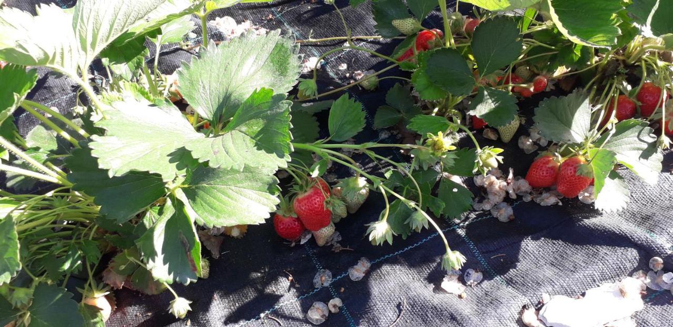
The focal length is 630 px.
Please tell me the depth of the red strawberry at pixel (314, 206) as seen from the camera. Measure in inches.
20.1
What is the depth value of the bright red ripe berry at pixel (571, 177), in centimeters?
52.1
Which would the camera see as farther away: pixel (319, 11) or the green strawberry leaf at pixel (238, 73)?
pixel (319, 11)
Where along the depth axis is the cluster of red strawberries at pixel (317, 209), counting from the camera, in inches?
20.1
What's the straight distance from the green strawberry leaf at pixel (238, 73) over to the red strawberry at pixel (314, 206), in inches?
5.1
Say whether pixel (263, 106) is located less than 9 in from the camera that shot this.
No
